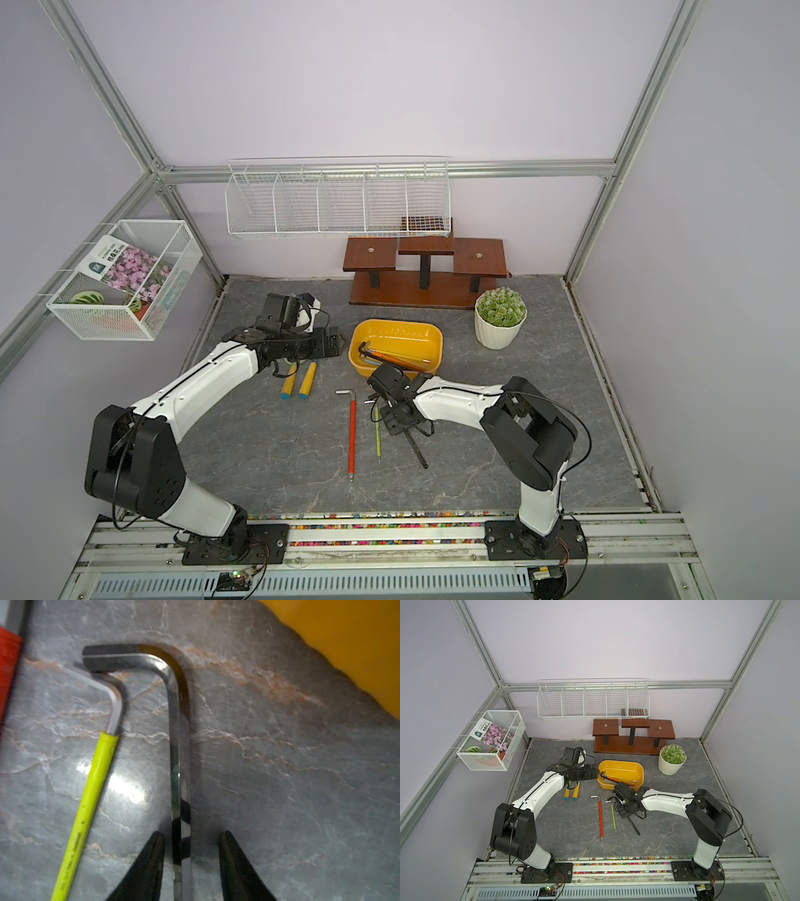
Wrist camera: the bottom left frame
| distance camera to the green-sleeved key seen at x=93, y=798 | 3.4 in. |
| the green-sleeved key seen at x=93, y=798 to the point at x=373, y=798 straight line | 6.0 in. |
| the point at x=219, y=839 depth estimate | 3.9 in. |
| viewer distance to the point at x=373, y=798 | 3.9 in. |
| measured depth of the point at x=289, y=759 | 3.7 in. |
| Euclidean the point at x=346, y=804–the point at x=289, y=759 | 1.6 in. |
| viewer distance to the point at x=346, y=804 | 3.9 in. |
